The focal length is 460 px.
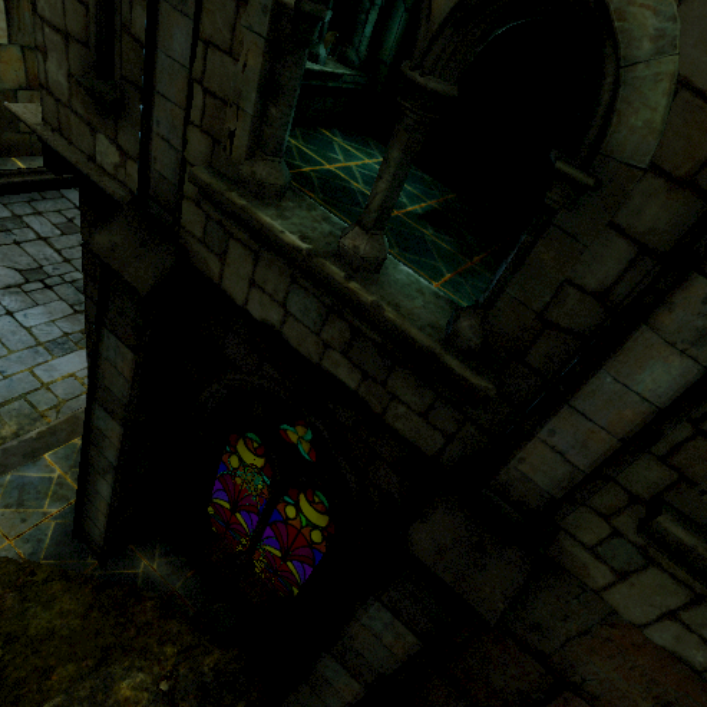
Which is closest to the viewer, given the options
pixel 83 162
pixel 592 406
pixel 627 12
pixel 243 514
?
pixel 627 12

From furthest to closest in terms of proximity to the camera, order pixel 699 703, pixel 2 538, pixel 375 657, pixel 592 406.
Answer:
pixel 2 538 > pixel 375 657 > pixel 699 703 > pixel 592 406

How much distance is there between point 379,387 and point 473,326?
0.97 m

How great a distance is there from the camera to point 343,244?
3.11m

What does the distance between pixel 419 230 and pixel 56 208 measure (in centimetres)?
1129

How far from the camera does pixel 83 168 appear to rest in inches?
181

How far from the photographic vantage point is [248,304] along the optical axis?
155 inches

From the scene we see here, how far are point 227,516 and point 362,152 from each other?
21.4ft

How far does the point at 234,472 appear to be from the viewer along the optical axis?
8766mm

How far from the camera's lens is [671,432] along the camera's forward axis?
2.37 m

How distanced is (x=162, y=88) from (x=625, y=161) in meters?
3.27

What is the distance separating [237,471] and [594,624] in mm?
6900

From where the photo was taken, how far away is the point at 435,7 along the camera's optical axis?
228 centimetres

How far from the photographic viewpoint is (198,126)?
3.51 m

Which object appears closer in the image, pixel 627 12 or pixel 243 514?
pixel 627 12

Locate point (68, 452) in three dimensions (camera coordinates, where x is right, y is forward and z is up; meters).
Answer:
(-4.79, 8.00, -1.69)

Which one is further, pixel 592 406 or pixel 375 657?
pixel 375 657

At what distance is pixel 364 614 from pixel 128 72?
485cm

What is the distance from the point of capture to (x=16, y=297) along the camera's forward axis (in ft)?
34.2

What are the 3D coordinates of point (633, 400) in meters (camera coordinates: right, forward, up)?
(1.46, 2.29, -0.25)

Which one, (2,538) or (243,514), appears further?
(243,514)

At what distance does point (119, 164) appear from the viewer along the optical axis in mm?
4444

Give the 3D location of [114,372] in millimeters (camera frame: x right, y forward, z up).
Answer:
(-2509, 5006, -210)
